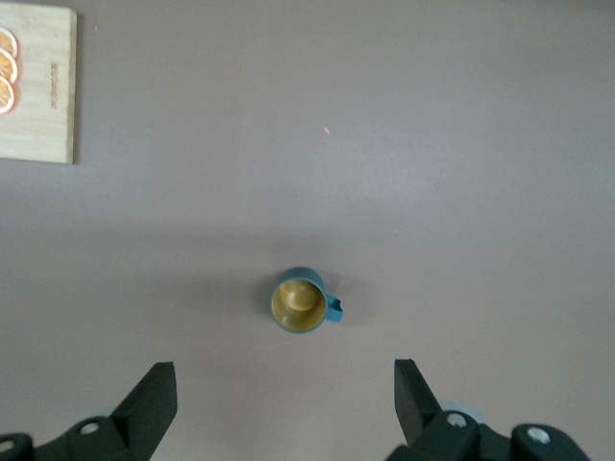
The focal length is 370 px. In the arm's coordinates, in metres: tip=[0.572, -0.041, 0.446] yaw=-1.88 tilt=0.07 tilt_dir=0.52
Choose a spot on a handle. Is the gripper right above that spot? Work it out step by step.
Handle: at (333, 304)
Where the gripper would land: (315, 249)
Offset right in the image ≈ 0.029 m
Offset up in the image ≈ -0.077 m
Image right, in the arm's axes = (cos(yaw), sin(yaw)) = (cos(-1.88), sin(-1.88)) = (-0.304, -0.953)
Image up, in the arm's axes = (-sin(yaw), cos(yaw)) = (0.953, -0.304)
Move = offset right · image right + offset up · image up = 0.029 · (-0.304, -0.953) + (-0.077) · (0.953, -0.304) = (-0.082, -0.004) m
New position = tip + move = (0.572, -0.041) + (-0.082, -0.004) = (0.490, -0.045) m
Length of the move = √((-0.082)² + (-0.004)²) = 0.082 m
Lined up (within 0.02 m)? 0.082 ≥ 0.02, so no
